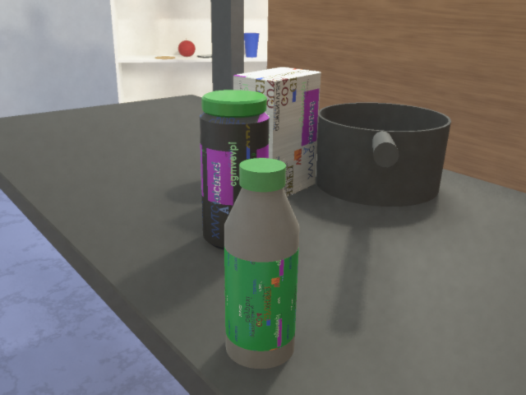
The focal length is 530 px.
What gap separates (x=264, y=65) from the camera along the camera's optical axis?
258.7 centimetres

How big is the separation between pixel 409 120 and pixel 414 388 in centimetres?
48.1

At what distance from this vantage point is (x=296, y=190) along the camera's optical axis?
692mm

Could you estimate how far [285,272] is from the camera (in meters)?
0.351

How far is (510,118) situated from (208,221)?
67.0 centimetres

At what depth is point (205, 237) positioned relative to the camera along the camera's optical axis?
1.796 feet

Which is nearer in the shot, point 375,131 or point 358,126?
point 375,131

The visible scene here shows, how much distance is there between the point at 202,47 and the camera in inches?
98.67

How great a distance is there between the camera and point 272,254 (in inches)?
13.43

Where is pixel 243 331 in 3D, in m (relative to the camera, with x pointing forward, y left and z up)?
(0.364, 0.013, -0.091)

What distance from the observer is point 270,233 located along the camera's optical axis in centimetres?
33.8

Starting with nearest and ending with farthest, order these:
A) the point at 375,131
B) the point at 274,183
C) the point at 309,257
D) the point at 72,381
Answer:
the point at 274,183
the point at 309,257
the point at 375,131
the point at 72,381

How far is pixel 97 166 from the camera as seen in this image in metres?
0.783

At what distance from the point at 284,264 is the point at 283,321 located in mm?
44

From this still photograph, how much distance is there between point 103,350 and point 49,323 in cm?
22.6

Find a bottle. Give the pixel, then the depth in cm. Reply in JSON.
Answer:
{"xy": [260, 268], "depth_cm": 34.4}

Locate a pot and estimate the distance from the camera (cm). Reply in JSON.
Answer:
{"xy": [356, 163], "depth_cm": 64.5}

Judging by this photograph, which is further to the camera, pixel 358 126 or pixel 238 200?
pixel 358 126

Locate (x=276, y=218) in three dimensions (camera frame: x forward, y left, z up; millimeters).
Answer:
(340, -9, -13)
